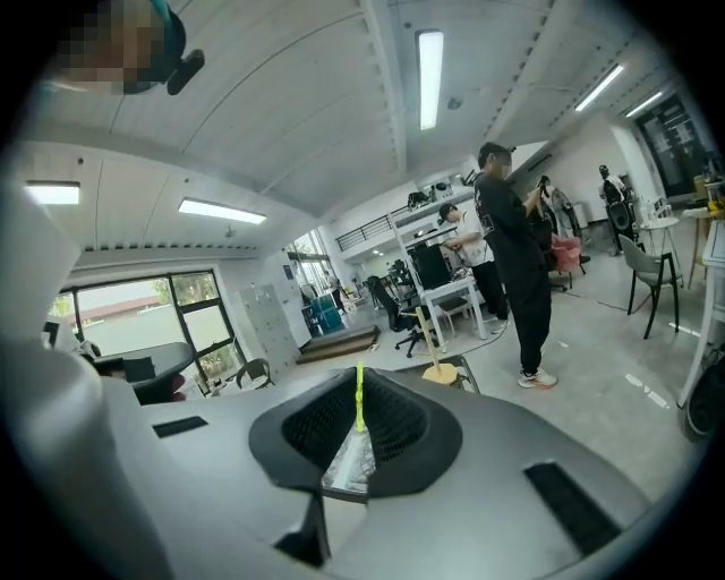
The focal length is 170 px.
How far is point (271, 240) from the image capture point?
373.5 cm

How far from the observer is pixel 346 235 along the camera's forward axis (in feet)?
18.45

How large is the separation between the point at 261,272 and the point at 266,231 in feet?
3.69

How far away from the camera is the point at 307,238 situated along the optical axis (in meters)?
5.67

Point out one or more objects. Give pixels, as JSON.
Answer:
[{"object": "stick", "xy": [359, 400]}]

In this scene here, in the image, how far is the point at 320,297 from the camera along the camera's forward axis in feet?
14.46

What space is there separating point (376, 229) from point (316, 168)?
3.48 metres

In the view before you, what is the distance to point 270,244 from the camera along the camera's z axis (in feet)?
12.37

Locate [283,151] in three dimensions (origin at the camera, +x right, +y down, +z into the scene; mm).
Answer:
(-902, -1546, 1532)

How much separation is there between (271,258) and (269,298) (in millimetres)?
1557

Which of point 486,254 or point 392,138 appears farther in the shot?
point 392,138

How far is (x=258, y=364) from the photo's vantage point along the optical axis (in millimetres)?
2137

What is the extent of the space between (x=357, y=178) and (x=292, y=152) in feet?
4.43

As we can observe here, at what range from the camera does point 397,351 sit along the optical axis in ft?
7.68

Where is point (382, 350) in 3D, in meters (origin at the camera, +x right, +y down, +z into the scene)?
(0.297, 0.989, 2.563)

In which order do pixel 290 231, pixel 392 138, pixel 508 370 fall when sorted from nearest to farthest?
1. pixel 508 370
2. pixel 392 138
3. pixel 290 231

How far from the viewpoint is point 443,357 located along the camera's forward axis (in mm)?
1763

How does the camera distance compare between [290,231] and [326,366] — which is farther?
[290,231]
